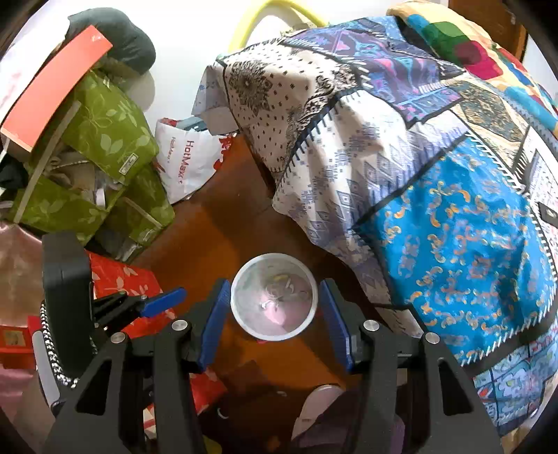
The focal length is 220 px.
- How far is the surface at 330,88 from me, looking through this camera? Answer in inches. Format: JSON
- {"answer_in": 6.5}
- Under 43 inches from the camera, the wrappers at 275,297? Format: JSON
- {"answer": true}
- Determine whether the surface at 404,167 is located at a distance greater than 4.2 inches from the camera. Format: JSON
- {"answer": true}
